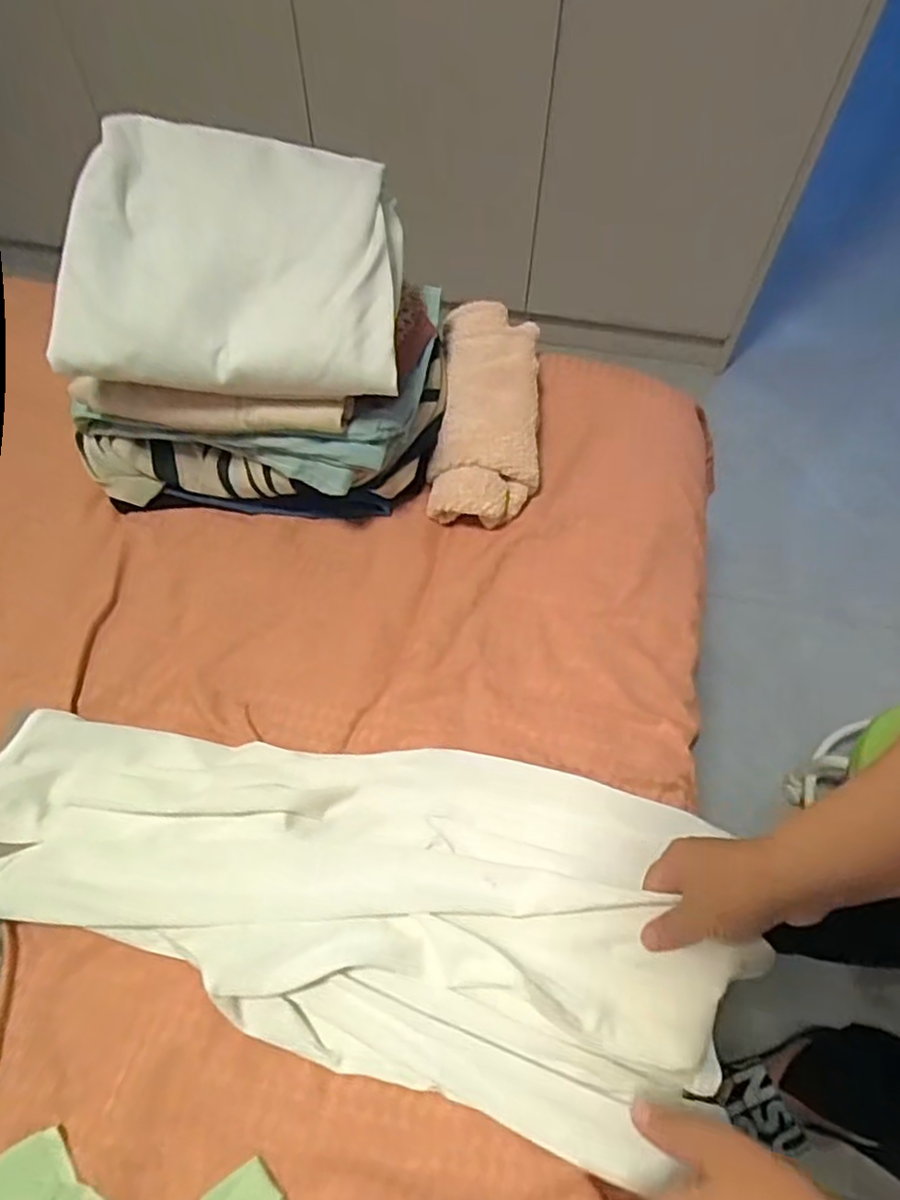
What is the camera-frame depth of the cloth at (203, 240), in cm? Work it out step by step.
Edge pixels: (59, 261), (402, 261)
Physical span across the line of sight ≈ 26.8 cm
Apparent span = 402 − 59 = 343 px
Focal length ≈ 710 px
Distance = focal length × physical span / apparent span = 710 × 26.8 / 343 = 55.5 cm
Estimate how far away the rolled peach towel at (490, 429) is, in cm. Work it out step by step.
Edge pixels: (483, 300), (483, 527)
Physical span across the line of sight ≈ 22.6 cm
Apparent span = 527 − 300 = 227 px
Distance = focal length × physical span / apparent span = 710 × 22.6 / 227 = 70.7 cm
